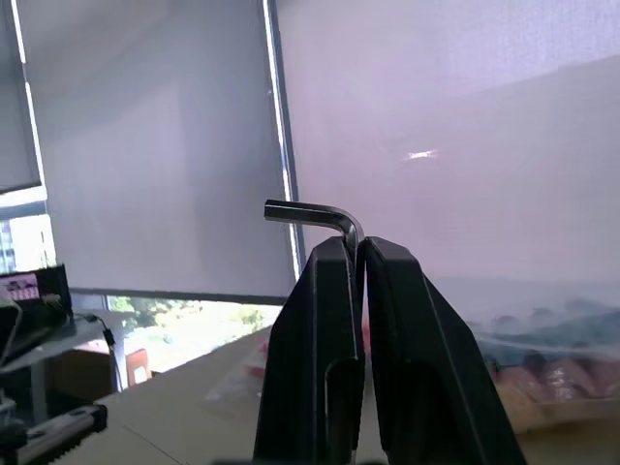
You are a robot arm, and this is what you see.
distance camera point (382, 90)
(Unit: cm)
75.4 cm
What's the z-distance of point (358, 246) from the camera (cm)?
9.3 cm
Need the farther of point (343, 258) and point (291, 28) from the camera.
point (291, 28)
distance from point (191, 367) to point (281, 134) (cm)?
53.4 cm
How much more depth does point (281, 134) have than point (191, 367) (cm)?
18.9 cm
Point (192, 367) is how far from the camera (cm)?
69.4 cm
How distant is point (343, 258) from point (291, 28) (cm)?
87.8 cm
